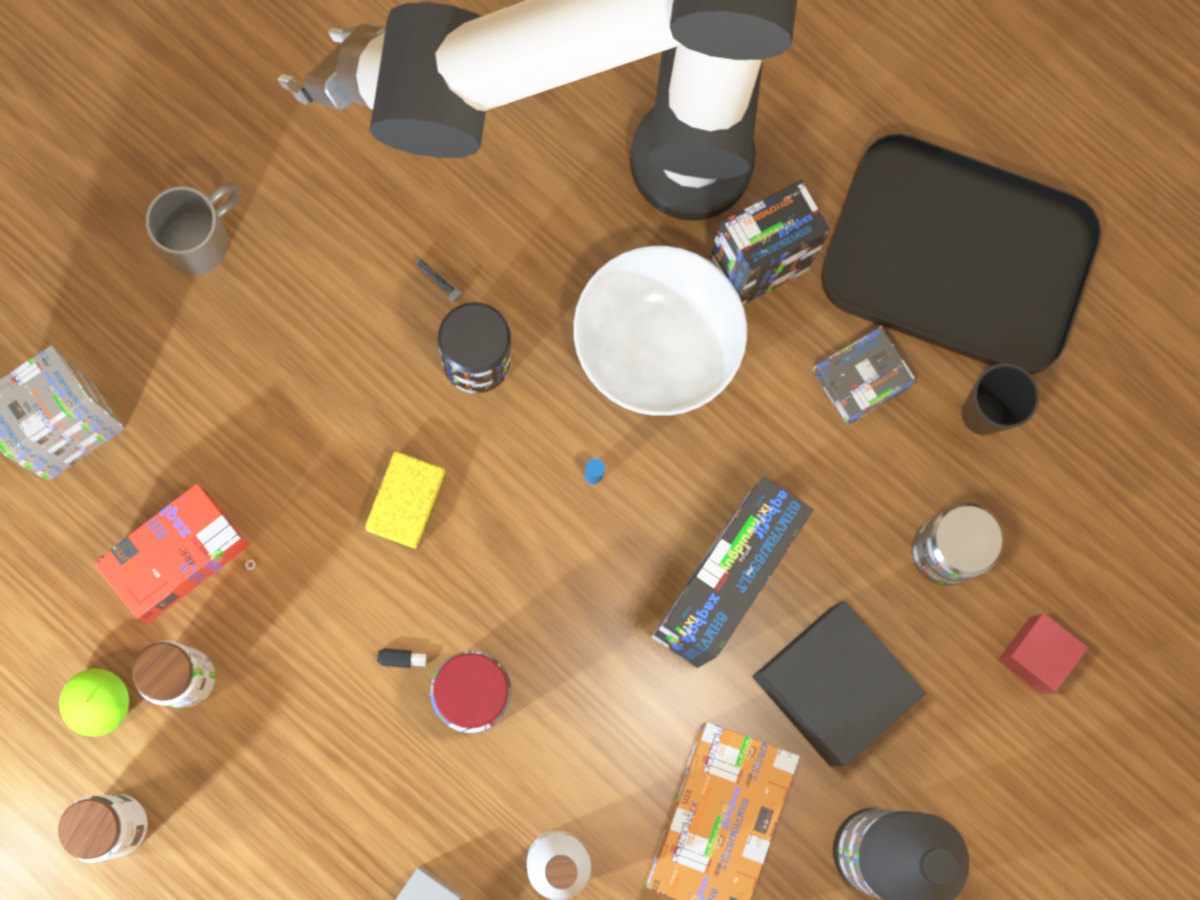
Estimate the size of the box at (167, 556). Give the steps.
True size ≈ 13.1 cm
Opposite edges: (119, 594), (224, 513)
Size in pixels = sqrt((224 - 119)^2 + (594 - 513)^2) = 133 px
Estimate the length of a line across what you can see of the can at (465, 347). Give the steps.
True size ≈ 7.2 cm
Opposite edges: (439, 347), (511, 347)
Size in pixels = 511 - 439 = 72 px
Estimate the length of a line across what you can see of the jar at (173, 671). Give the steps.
True size ≈ 5.9 cm
Opposite edges: (167, 704), (179, 643)
Size in pixels = sqrt((179 - 167)^2 + (704 - 643)^2) = 62 px
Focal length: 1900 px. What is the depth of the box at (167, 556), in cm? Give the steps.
Distance = focal length * true size / size in pixels = 1900 * 13.1 / 133 = 187.1 cm
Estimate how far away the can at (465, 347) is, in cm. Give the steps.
Distance = focal length * true size / size in pixels = 1900 * 7.2 / 72 = 190.0 cm
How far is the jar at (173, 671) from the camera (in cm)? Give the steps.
Distance = focal length * true size / size in pixels = 1900 * 5.9 / 62 = 180.8 cm
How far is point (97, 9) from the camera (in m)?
2.069
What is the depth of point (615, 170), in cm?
206.2
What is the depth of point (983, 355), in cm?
202.0
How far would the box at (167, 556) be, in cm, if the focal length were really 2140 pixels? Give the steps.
Distance = focal length * true size / size in pixels = 2140 * 13.1 / 133 = 210.8 cm
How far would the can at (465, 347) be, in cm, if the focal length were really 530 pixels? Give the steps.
Distance = focal length * true size / size in pixels = 530 * 7.2 / 72 = 53.0 cm
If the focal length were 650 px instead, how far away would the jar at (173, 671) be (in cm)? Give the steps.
Distance = focal length * true size / size in pixels = 650 * 5.9 / 62 = 61.9 cm
